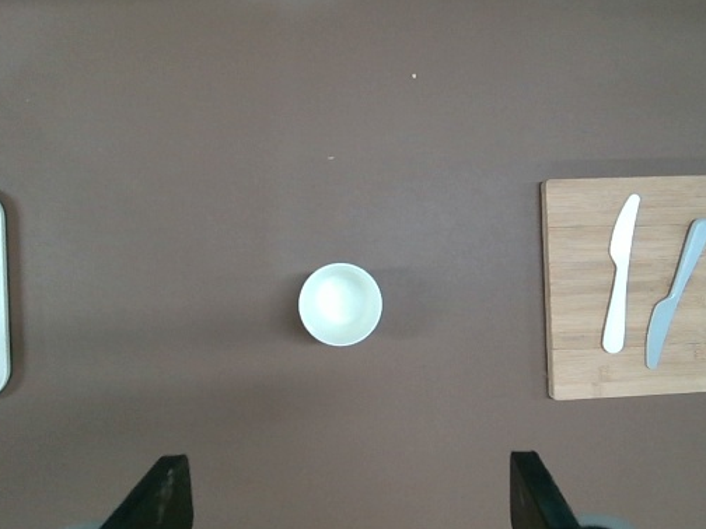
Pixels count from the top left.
Estimate depth: the cutting board seen at x=689, y=284.
[1] 566 millimeters
[2] 275 millimeters
[1] 566 millimeters
Say the depth of the spot at x=367, y=315.
[1] 548 millimeters
[2] 1507 millimeters
[3] 909 millimeters
[4] 2498 millimeters
[1] 548 millimeters
Give me the depth of the spot at x=502, y=346.
[1] 863 millimeters
[2] 261 millimeters
[3] 579 millimeters
[4] 389 millimeters
[3] 579 millimeters
Tell me how far into the scene the spot at x=17, y=514 sits, measured from the camera.
[1] 305 millimeters
[2] 574 millimeters
[2] 574 millimeters
Work out how far the spot at x=195, y=448 is from the camera's viewpoint.
[1] 576 millimeters
[2] 1594 millimeters
[3] 1135 millimeters
[4] 809 millimeters
[1] 576 millimeters
Now find how far the cutting board seen at x=689, y=284 is from the spot at x=367, y=315.
[1] 353 millimeters
[2] 227 millimeters
[3] 146 millimeters
[4] 549 millimeters
[1] 353 millimeters
If I'm looking through this camera, how far away is the spot at x=233, y=335?
[1] 1264 millimeters
[2] 579 millimeters
[2] 579 millimeters
So is the spot at x=677, y=240 further from the camera than 800 millimeters, would you say?
[1] No
[2] Yes
[1] No
